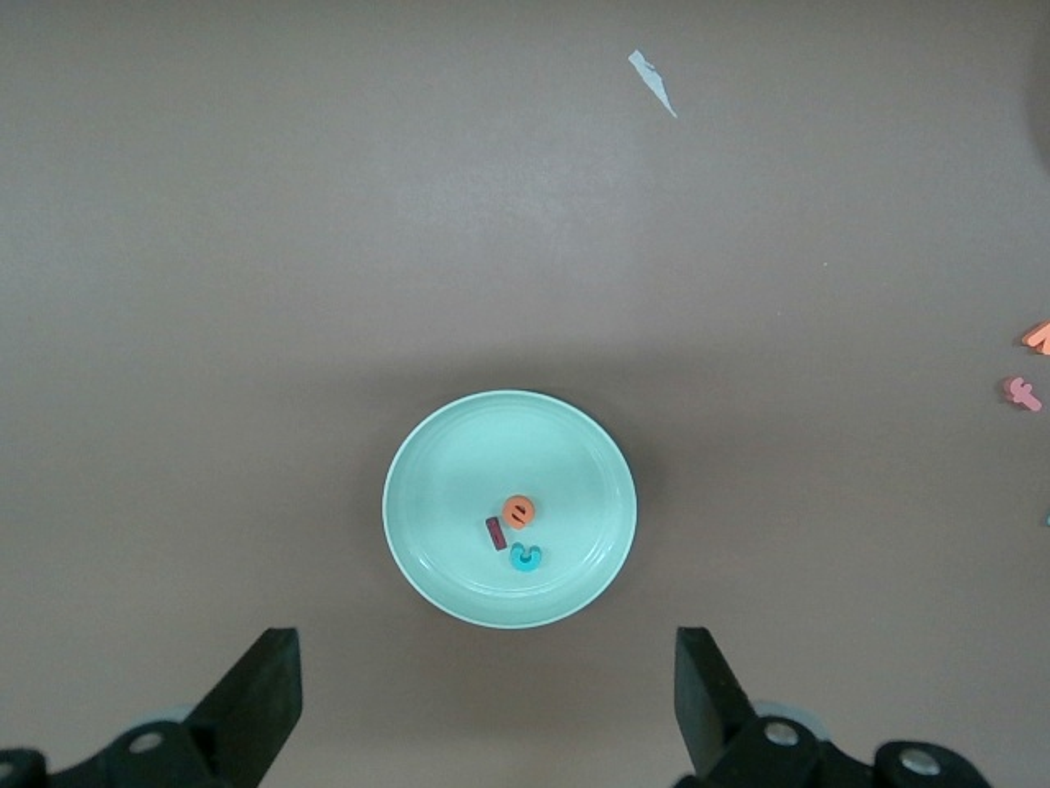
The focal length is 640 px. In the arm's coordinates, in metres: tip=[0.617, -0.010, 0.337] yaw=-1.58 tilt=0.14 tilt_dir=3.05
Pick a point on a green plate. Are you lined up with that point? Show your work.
Green plate: at (494, 447)
Spot straight below the gripper: (521, 379)
Error right in the picture ≈ -0.023 m
Error up in the picture ≈ -0.053 m
Picture right, in the arm's axes = (cos(yaw), sin(yaw)) = (cos(-1.58), sin(-1.58)) = (-0.009, -1.000)
Picture up, in the arm's axes = (-sin(yaw), cos(yaw)) = (1.000, -0.009)
Move = error right × picture right + error up × picture up = -0.023 × (-0.009, -1.000) + (-0.053) × (1.000, -0.009) = (-0.053, 0.023) m
New position = tip + move = (0.617, -0.010) + (-0.053, 0.023) = (0.564, 0.013) m
Length of the move = √((-0.053)² + 0.023²) = 0.058 m
Lined up (within 0.02 m)? 0.058 ≥ 0.02, so no
